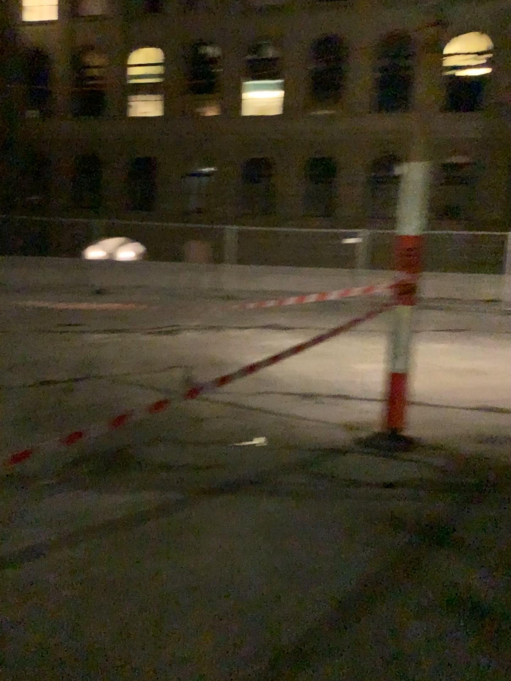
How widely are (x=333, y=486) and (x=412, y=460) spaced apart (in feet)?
2.43

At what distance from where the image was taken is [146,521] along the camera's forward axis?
2.86m

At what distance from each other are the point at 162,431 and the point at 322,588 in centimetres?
215

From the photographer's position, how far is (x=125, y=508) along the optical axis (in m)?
3.00

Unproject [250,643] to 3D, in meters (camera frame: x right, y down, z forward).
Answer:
(-0.01, 1.09, 1.98)

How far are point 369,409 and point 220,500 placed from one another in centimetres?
208

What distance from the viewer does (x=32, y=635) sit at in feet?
6.59

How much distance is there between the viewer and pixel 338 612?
2.16 meters

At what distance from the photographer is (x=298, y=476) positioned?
3.44 metres

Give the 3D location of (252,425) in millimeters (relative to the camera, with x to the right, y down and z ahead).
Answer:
(-13, 713, 4363)

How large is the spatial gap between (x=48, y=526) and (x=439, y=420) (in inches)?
123

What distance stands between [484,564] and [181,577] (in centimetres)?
133

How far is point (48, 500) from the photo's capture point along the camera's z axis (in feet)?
10.1

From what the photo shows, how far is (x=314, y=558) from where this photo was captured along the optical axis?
2525 mm

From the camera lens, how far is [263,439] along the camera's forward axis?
13.4ft

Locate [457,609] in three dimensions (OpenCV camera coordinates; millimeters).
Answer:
(786, 1068, 2191)

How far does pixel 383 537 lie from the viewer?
8.94ft
